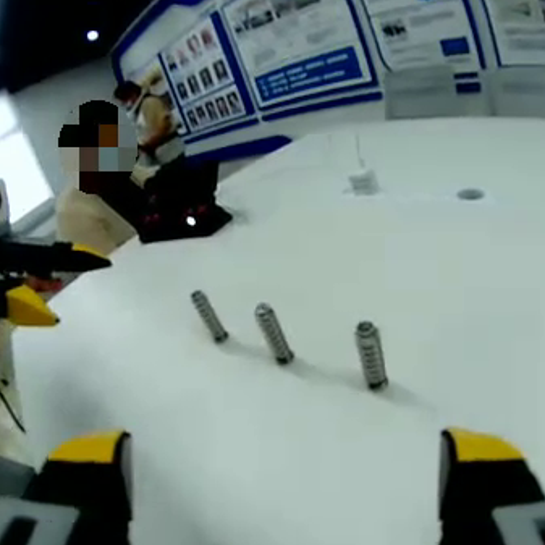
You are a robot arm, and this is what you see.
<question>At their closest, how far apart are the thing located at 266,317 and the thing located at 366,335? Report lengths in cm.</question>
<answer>7.1</answer>
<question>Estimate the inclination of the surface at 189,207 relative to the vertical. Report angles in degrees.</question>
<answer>38</answer>
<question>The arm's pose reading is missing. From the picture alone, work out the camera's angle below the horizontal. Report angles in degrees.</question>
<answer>29</answer>
